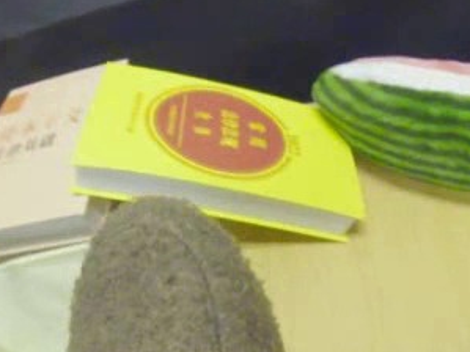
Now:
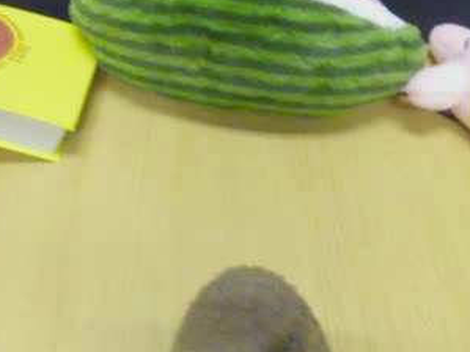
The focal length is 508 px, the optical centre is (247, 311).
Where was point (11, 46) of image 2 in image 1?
[283, 137]
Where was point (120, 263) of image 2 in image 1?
[439, 329]
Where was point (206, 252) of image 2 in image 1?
out of view
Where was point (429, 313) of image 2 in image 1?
out of view
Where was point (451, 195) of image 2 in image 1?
out of view
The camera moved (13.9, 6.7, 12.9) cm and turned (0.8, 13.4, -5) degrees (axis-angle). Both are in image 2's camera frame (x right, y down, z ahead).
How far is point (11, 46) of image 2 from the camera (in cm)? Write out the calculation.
Same point in image 1: (283, 137)
Lens distortion: too large to triangulate
Depth by eye ≈ 33.7 cm
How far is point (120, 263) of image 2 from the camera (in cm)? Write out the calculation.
Same point in image 1: (439, 329)
Lens distortion: too large to triangulate
Depth by eye ≈ 30.3 cm
